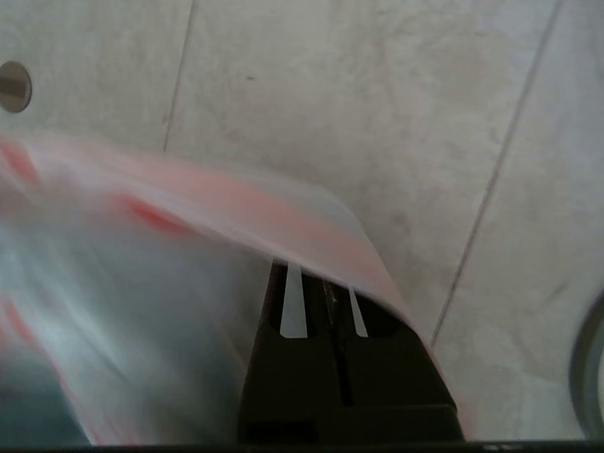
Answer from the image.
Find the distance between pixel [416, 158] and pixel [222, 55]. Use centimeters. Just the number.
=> 20.7
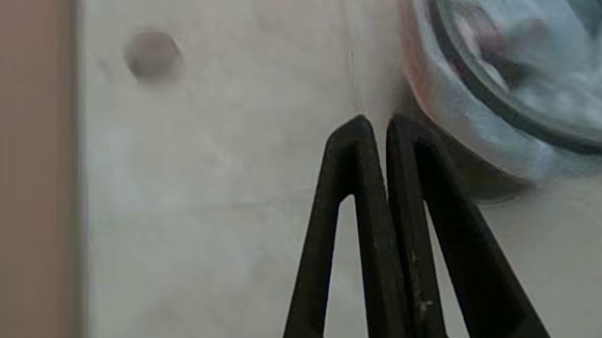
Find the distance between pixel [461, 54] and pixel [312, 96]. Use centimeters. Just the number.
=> 29.9
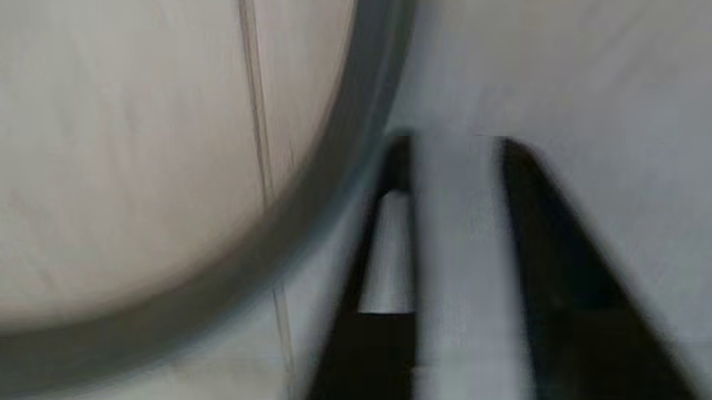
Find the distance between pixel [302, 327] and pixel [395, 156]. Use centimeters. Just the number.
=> 6.8
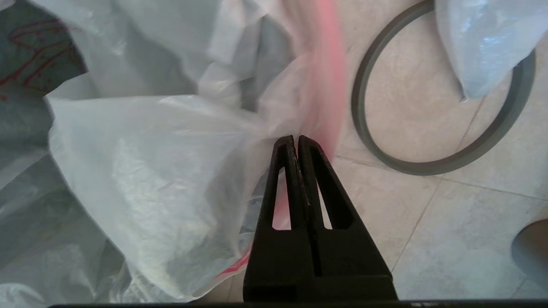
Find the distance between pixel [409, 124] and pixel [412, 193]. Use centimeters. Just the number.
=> 12.6
